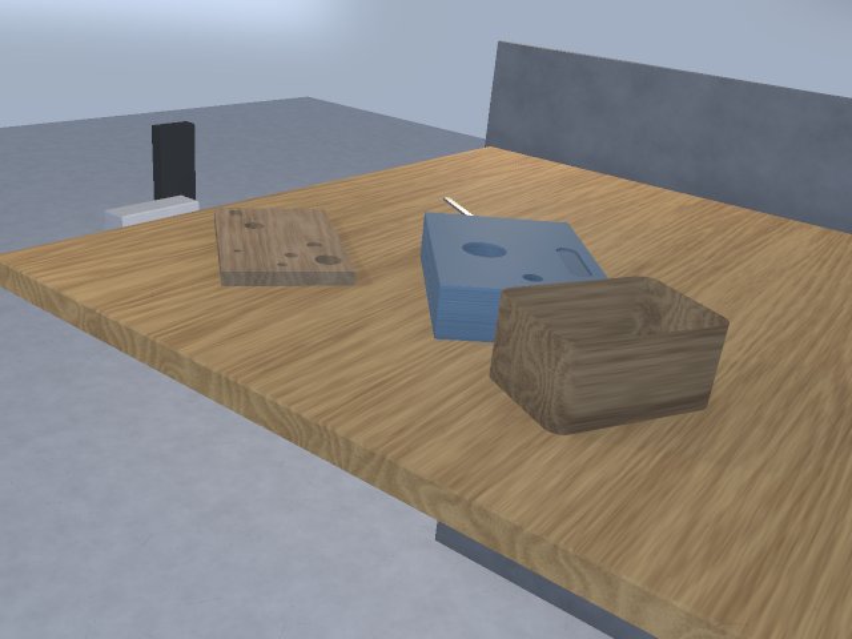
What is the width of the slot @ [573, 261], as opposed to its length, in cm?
2 centimeters
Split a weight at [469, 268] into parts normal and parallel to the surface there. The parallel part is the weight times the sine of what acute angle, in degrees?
0°
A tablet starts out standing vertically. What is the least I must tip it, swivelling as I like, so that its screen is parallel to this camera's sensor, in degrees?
24°
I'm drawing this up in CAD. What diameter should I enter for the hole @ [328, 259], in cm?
3 centimeters
